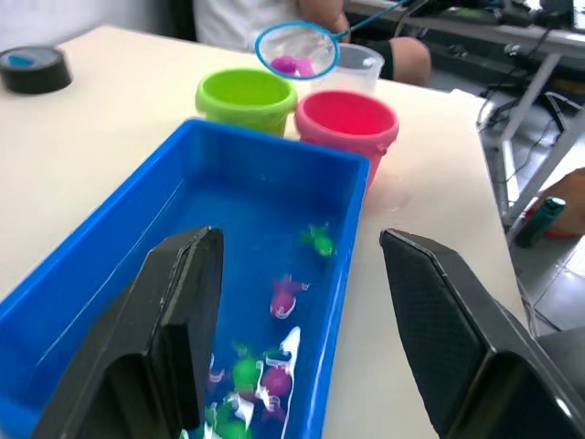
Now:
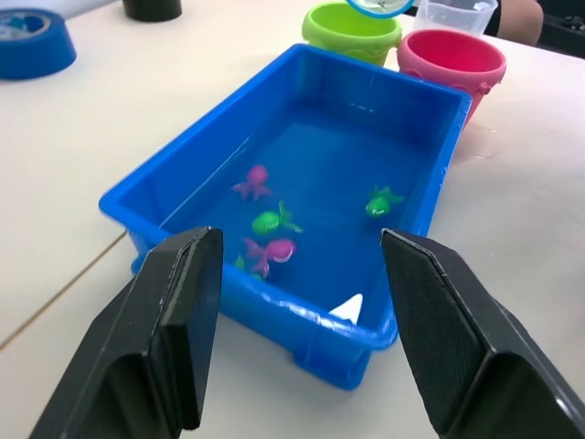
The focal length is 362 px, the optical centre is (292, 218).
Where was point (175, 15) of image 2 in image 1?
[63, 84]
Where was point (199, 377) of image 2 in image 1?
on the gripper
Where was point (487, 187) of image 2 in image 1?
hidden
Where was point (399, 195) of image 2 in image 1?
[314, 271]
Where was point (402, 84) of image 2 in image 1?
[302, 152]
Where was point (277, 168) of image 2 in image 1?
hidden
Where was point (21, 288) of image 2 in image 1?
out of view
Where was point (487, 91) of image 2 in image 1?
[384, 152]
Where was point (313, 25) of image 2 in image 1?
[206, 99]
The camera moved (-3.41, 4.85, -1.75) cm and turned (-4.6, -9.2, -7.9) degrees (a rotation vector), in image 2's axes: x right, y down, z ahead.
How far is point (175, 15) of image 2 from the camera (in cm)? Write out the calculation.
In image 1: (63, 84)
Lens distortion: small
Corrected for the turn = (63, 84) rotated by (4.6, 9.2, 7.9) degrees = (152, 37)
Parallax in x = 152 - 175 = -23 px
Pixels from centre = 152 - 292 = -140 px
Depth = (focal length · move right - pixels from centre · move ahead) / parallax = (362 · (-3.41) - (-140) · (-1.75)) / (-23) = (-1234.42 - 245) / (-23) = -1479.42 / (-23) = 64.3 cm
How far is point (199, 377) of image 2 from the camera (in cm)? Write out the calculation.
In image 1: it moves with the camera, so can't triangulate
Estimated depth ≈ 6.6 cm
